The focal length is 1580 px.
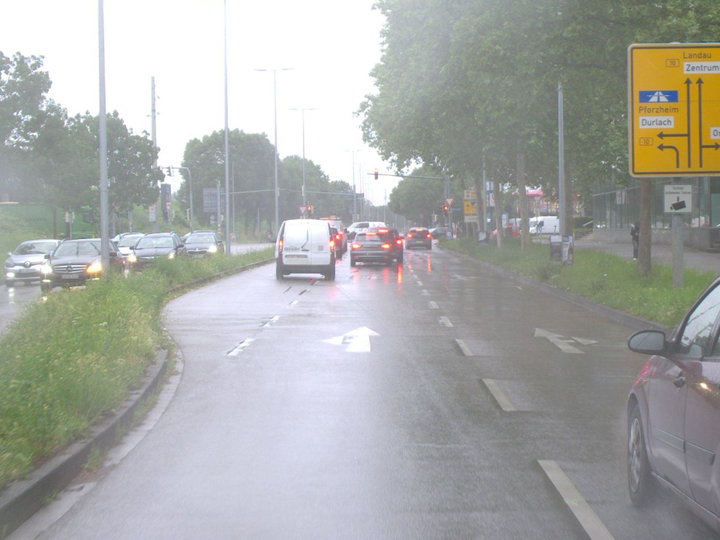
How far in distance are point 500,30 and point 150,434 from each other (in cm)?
2600

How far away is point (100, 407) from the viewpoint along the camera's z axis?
1143 centimetres

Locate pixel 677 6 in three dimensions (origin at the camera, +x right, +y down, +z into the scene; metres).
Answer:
(6.84, -5.64, 33.85)

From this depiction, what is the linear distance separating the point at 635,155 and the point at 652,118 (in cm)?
79

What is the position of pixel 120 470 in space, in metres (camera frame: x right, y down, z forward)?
(-1.54, 1.28, 10.19)

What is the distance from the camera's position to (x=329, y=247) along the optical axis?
46148mm

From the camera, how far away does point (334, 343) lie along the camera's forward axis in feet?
68.9

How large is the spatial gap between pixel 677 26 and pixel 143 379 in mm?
22288

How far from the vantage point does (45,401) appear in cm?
1133

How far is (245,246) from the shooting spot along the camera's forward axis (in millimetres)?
60053

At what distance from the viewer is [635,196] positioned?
32.0 m

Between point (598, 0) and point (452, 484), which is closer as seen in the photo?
point (452, 484)

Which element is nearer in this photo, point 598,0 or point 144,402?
point 144,402

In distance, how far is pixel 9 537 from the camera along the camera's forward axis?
315 inches

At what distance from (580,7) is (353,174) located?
7060 mm

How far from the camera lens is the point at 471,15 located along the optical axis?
4073 centimetres

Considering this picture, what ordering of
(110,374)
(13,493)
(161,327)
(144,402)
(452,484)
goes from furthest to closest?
(161,327) > (144,402) > (110,374) > (452,484) > (13,493)

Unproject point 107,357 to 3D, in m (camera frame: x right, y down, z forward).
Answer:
(-2.15, 0.74, 13.46)

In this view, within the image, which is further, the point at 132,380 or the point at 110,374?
the point at 132,380

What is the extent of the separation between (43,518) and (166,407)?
5085mm

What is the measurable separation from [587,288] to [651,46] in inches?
238

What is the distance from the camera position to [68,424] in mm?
10278

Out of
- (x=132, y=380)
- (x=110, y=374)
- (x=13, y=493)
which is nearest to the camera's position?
(x=13, y=493)
